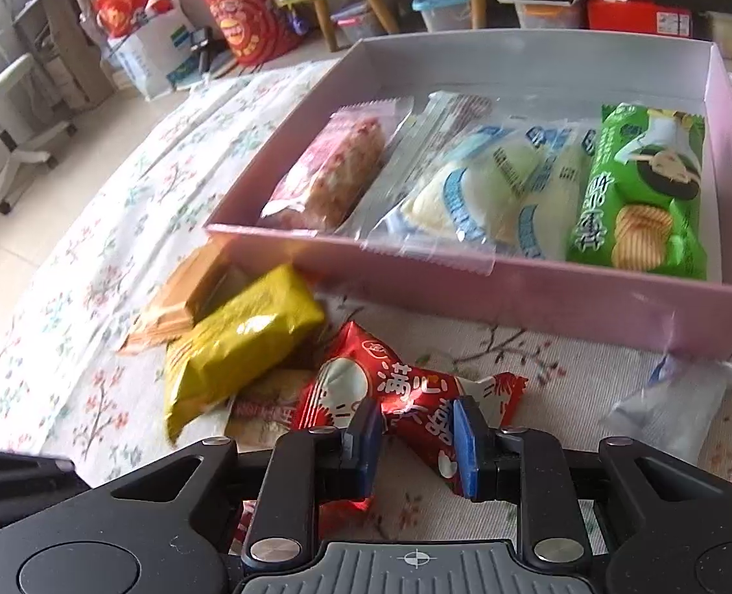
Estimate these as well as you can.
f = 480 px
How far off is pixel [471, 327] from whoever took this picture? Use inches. 8.0
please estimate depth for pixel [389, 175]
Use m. 0.231
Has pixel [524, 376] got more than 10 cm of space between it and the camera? Yep
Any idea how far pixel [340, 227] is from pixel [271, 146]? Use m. 0.080
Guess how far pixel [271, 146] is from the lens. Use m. 0.268
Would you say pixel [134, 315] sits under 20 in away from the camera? Yep
